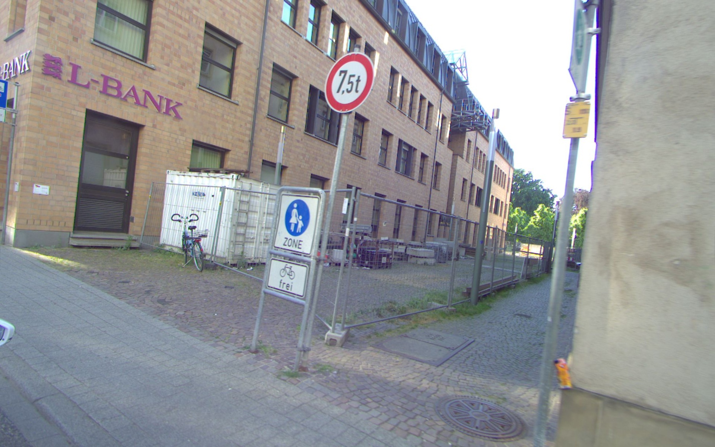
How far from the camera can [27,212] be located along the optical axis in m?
8.85

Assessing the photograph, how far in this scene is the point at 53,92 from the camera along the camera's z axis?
29.6 feet

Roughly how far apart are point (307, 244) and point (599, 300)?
8.21ft

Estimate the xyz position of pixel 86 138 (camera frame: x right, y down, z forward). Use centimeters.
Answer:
(-742, -248, 1000)

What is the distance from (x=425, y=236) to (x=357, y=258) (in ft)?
54.3

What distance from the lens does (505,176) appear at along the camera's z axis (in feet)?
171

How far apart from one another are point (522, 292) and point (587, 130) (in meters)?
12.0

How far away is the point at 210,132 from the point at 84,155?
3761mm

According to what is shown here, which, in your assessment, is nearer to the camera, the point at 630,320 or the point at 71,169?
the point at 630,320

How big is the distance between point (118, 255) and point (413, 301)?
769 cm

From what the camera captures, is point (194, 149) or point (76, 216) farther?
point (194, 149)

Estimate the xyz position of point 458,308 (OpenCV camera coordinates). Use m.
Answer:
(2.21, 1.59, 8.13)

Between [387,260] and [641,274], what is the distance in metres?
11.8

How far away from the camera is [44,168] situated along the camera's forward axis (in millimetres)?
9030

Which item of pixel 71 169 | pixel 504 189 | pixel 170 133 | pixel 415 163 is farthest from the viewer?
pixel 504 189

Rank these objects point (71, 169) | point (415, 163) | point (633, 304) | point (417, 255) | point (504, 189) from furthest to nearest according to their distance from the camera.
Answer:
point (504, 189) > point (415, 163) > point (417, 255) > point (71, 169) > point (633, 304)

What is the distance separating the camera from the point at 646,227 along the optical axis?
205 cm

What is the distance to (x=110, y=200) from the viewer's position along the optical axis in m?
10.6

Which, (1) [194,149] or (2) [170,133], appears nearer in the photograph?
(2) [170,133]

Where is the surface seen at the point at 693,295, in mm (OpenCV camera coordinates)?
(1763, 311, 1934)

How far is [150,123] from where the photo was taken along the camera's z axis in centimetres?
1096

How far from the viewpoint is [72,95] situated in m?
9.34

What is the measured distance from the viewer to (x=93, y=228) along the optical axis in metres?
10.3
